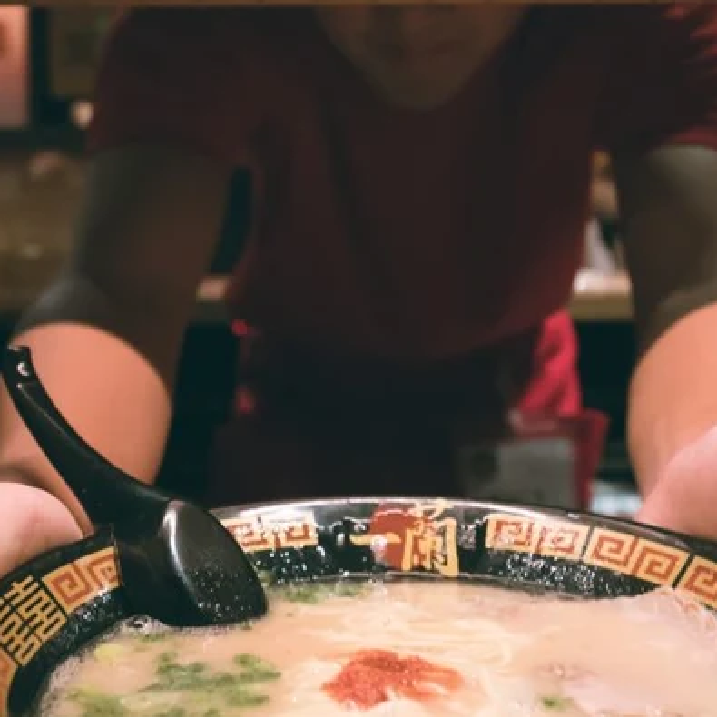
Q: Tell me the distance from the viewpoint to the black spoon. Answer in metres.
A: 0.372 meters.
